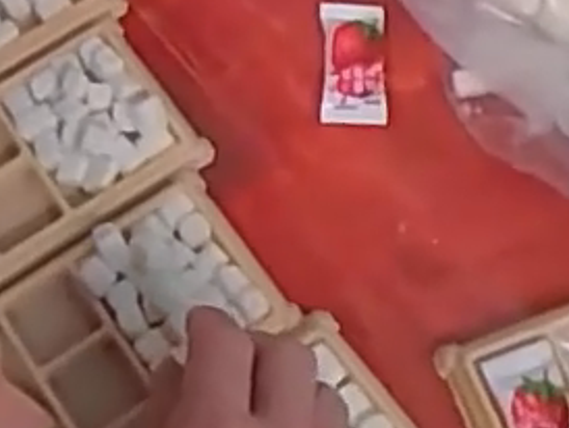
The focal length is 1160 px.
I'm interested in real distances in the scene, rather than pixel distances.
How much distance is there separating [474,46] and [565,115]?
46 millimetres

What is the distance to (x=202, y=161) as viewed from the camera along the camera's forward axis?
47.8 cm

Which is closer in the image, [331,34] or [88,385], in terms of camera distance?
[88,385]

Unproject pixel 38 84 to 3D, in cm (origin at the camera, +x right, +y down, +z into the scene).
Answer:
(-10.3, -5.5, 48.1)

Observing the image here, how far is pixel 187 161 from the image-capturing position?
18.74 inches

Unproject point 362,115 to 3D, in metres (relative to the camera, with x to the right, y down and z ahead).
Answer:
(0.032, -0.041, 0.487)

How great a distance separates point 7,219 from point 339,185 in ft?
0.450

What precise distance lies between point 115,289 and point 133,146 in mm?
61

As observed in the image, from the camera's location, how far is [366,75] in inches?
19.32

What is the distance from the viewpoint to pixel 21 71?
0.483 m

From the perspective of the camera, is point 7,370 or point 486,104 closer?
point 7,370

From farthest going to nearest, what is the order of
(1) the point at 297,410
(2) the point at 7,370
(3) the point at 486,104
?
(3) the point at 486,104 > (2) the point at 7,370 > (1) the point at 297,410

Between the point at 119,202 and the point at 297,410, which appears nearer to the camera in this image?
the point at 297,410

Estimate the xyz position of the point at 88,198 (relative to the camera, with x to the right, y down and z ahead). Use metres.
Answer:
(-0.080, -0.006, 0.467)

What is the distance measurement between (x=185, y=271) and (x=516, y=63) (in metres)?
0.151

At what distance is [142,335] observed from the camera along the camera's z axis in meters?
0.447

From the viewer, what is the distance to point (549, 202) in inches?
18.99

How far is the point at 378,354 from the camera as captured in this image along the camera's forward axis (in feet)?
1.507

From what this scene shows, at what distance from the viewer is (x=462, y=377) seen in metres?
0.447

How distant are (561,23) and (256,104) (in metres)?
0.127

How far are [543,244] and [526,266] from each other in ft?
0.040

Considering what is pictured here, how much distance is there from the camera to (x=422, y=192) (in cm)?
48.5

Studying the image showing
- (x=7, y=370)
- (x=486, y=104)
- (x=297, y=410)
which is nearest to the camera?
(x=297, y=410)
